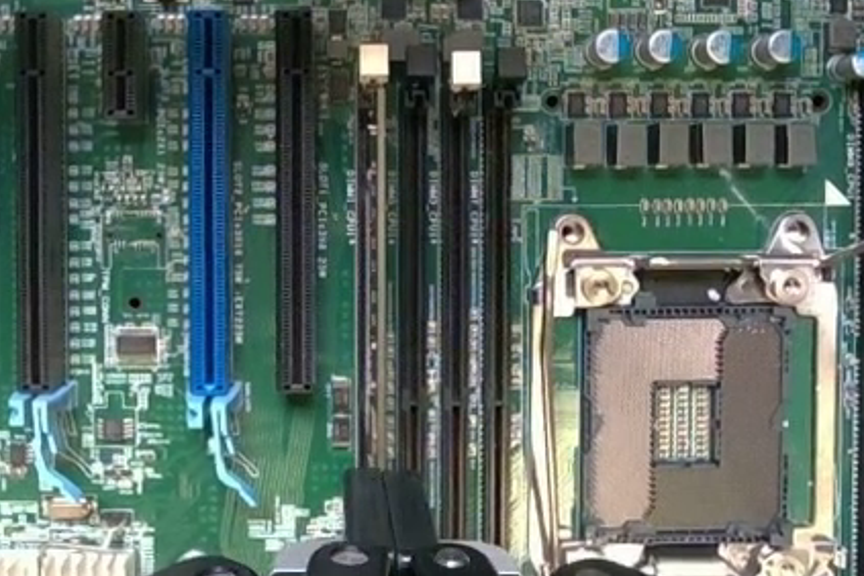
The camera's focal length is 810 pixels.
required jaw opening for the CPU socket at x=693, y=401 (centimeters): 5.0
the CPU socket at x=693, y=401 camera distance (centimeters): 19.9
